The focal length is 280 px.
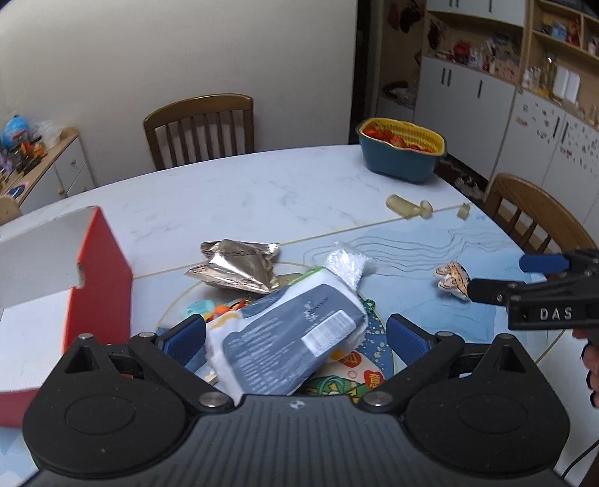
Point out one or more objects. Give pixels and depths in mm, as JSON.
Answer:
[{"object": "silver foil wrapper", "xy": [240, 268], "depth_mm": 281}, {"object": "white crumpled bag", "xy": [346, 264], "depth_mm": 309}]

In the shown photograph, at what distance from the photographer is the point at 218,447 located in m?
0.042

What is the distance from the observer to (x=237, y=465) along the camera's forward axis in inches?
1.48

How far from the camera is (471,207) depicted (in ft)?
1.461

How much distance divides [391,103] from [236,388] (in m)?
3.070

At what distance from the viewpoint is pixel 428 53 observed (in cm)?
185.8

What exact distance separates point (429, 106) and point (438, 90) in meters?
0.188

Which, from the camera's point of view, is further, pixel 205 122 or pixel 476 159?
pixel 476 159

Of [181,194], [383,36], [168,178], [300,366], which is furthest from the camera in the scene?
[383,36]

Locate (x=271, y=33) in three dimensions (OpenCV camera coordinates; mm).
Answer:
(-103, -899, 906)

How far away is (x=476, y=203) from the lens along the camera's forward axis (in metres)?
1.813

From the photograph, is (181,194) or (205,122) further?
(205,122)

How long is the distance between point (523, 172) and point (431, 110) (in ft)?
3.369

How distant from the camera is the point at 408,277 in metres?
0.326

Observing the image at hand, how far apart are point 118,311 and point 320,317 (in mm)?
213

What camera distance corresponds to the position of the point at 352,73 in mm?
1140

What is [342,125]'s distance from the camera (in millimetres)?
1318

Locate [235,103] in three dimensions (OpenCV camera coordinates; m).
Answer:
(-0.242, -0.579, 0.985)
